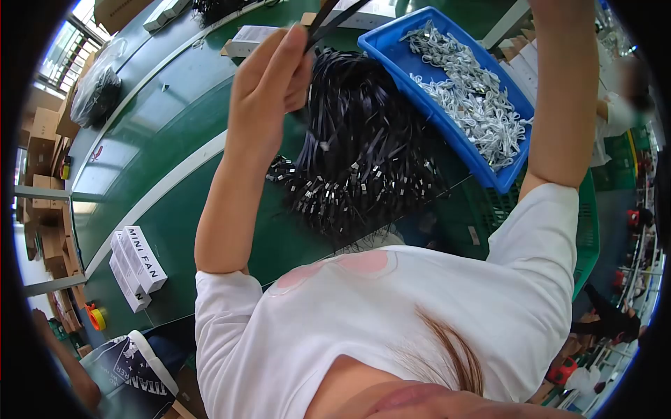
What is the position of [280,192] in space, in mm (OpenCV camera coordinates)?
(-122, -15, 402)

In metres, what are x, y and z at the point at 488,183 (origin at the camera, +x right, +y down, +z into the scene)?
(0.292, -0.034, 0.364)

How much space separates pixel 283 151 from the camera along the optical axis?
40.2 cm

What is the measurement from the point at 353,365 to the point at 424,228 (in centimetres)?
105.4

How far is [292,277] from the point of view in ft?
0.82

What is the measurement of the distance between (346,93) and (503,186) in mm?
365

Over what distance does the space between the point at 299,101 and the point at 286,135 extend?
23.9 cm

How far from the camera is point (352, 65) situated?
336 mm

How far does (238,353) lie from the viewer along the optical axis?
0.544ft

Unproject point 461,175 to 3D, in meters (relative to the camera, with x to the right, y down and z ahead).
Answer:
(0.252, -0.054, 0.412)

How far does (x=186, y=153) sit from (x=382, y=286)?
51.0 cm

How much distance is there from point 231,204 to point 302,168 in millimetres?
213

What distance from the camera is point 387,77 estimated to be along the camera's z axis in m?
0.39

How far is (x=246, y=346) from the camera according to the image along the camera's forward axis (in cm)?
17.6

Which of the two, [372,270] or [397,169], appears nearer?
[372,270]

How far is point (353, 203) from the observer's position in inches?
14.11

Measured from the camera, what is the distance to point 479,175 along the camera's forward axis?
1.250 feet

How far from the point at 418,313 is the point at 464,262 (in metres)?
0.09

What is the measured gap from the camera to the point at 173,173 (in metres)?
0.41
